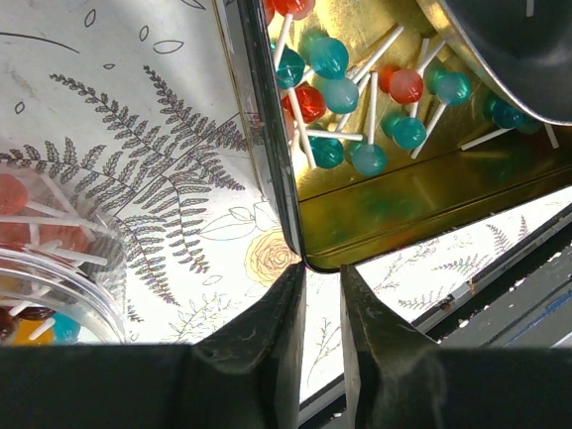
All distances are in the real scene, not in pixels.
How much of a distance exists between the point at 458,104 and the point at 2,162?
0.586 feet

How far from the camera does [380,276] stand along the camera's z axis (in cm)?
24.5

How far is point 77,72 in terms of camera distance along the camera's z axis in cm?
14.6

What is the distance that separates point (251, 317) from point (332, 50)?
0.103m

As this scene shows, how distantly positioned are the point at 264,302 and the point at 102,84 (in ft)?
0.318

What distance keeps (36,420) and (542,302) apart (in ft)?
1.215

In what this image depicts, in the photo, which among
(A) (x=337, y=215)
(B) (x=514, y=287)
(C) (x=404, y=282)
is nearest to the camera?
(A) (x=337, y=215)

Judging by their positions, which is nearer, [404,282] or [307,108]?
[307,108]

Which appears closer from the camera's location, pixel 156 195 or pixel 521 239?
pixel 156 195

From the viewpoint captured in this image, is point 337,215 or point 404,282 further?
point 404,282

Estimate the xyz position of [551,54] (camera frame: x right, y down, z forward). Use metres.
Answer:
(0.108, -0.065, 0.163)

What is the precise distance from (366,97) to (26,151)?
0.126 metres

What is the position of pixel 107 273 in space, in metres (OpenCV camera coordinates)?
(-0.071, 0.024, 0.179)

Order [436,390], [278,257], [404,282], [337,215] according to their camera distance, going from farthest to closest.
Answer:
[404,282] > [278,257] > [337,215] > [436,390]

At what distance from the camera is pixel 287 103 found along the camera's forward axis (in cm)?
15.9

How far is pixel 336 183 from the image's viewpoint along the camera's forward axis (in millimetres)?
185

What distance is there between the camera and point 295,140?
0.559 ft

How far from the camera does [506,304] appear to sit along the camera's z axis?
30.5 centimetres

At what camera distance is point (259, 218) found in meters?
0.198

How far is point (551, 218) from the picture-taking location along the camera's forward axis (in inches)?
10.79

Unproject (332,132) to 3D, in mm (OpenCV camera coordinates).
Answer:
(19, -33, 173)

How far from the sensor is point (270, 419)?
0.218 feet

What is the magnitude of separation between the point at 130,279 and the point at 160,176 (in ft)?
0.170
